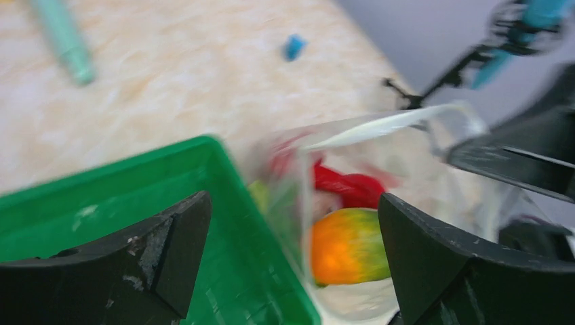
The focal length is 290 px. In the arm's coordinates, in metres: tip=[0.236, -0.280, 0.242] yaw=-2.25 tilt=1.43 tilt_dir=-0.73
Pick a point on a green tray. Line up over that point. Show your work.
Green tray: pixel (58, 214)
Going straight down, the gripper lands at: (215, 277)
Offset right in the image ≈ -0.162 m
Offset up in the image ≈ 0.044 m
Image right, in the arm's axes = (cos(yaw), sin(yaw)) = (cos(-2.25), sin(-2.25)) = (-0.628, -0.778)
Image up, in the arm's axes = (-sin(yaw), cos(yaw)) = (0.778, -0.628)
Move = offset right × image right + offset up × image up = -0.162 × (-0.628, -0.778) + 0.044 × (0.778, -0.628) = (0.136, 0.098) m
Target = tip + move = (0.236, -0.280) + (0.136, 0.098) = (0.372, -0.182) m
Length of the move = √(0.136² + 0.098²) = 0.168 m
Lined up to begin with (within 0.02 m)? 0.168 ≥ 0.02, so no
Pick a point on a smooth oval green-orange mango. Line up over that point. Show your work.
Smooth oval green-orange mango: pixel (336, 267)
Going straight down, the gripper lands at: (215, 277)
Offset right in the image ≈ 0.076 m
Offset up in the image ≈ -0.008 m (measured in the arm's xy plane; from this camera angle, the point appears above the landing spot)
Image right, in the arm's axes = (cos(yaw), sin(yaw)) = (cos(-2.25), sin(-2.25)) = (-0.628, -0.778)
Image up, in the arm's axes = (-sin(yaw), cos(yaw)) = (0.778, -0.628)
Move = offset right × image right + offset up × image up = 0.076 × (-0.628, -0.778) + (-0.008) × (0.778, -0.628) = (-0.054, -0.054) m
Target = tip + move = (0.236, -0.280) + (-0.054, -0.054) = (0.182, -0.334) m
Length of the move = √((-0.054)² + (-0.054)²) = 0.076 m
Lined up to begin with (within 0.02 m)? 0.076 ≥ 0.02, so no
